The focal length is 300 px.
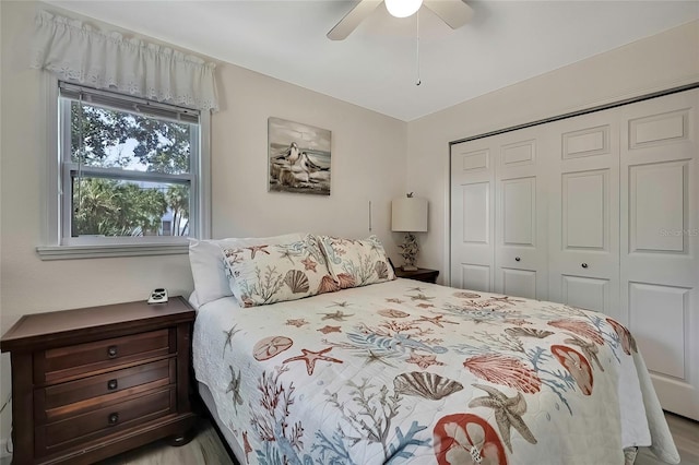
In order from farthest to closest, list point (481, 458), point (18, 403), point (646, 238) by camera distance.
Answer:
point (646, 238)
point (18, 403)
point (481, 458)

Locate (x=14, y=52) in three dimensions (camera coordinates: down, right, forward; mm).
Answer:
(-953, -1776, 1588)

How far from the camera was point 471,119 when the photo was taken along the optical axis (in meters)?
2.96

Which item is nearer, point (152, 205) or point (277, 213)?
point (152, 205)

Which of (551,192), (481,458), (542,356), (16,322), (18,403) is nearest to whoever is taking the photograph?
(481,458)

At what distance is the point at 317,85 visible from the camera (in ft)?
8.75

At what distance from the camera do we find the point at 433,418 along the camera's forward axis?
0.69 meters

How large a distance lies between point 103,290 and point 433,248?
9.43ft

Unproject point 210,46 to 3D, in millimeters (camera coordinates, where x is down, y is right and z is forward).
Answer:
(-1293, -967, 2078)

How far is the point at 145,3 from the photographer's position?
1.69 metres

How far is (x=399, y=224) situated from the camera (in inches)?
128

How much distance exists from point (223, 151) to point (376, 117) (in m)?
1.73

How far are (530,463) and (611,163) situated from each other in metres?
2.32

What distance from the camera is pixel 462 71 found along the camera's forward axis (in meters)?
2.43

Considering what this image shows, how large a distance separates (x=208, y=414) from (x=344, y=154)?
2379 mm

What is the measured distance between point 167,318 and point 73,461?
2.28 feet

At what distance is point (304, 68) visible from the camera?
237 centimetres

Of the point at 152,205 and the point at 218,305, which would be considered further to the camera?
the point at 152,205

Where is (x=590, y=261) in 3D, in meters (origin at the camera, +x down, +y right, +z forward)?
(0.22, 1.82, 2.26)

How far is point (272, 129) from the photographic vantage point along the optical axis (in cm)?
248

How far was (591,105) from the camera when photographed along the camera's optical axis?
2.23 m

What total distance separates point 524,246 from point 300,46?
2418mm

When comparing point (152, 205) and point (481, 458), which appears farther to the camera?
point (152, 205)
